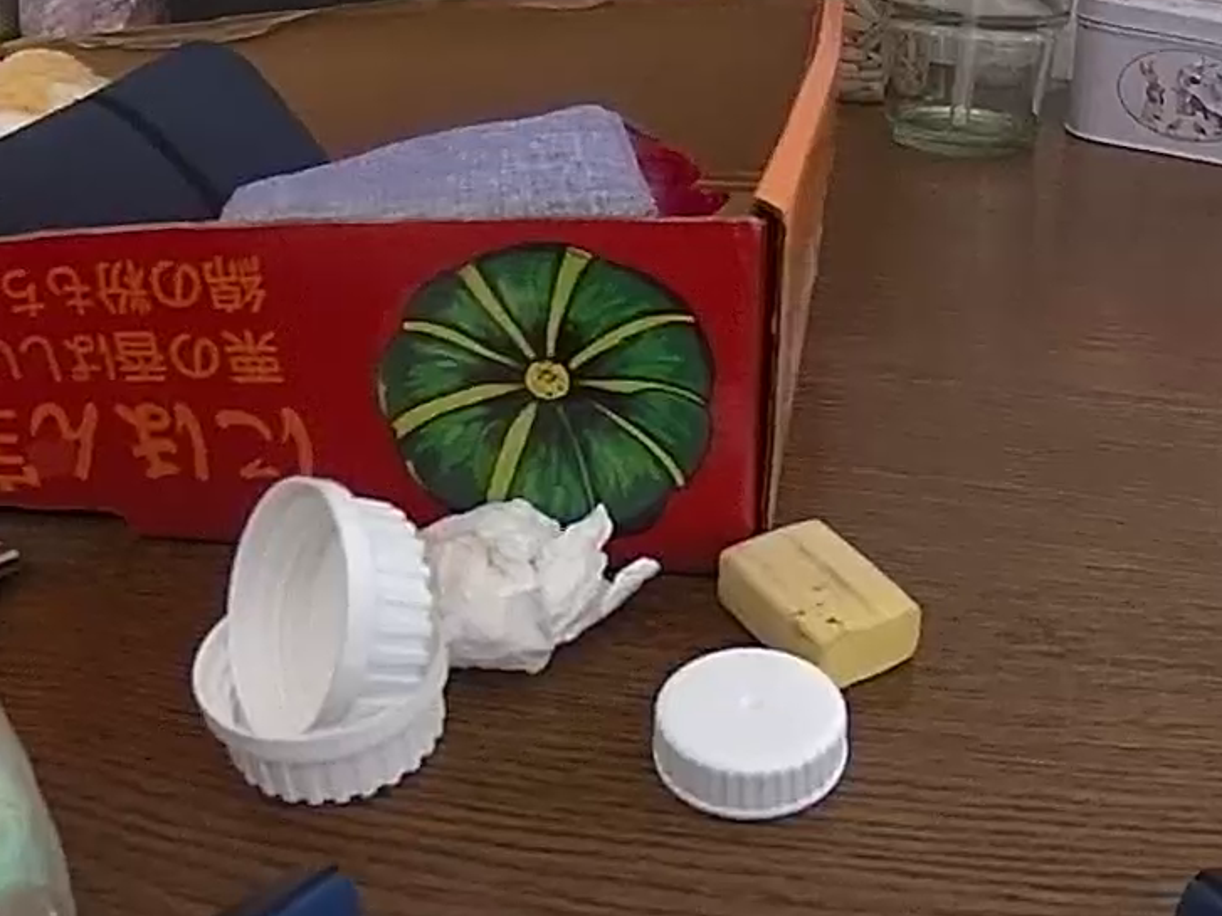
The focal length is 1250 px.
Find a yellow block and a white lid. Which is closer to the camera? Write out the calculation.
Yellow block: pixel (812, 599), depth ≈ 21.0 cm
White lid: pixel (747, 743), depth ≈ 18.5 cm
Comparison: 18.5 < 21.0
Closer: white lid
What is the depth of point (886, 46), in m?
0.476
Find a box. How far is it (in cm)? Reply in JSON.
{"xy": [1204, 83], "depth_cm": 46.2}
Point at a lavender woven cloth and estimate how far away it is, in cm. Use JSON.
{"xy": [568, 158], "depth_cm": 26.9}
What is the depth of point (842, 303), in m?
0.339
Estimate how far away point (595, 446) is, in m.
0.217
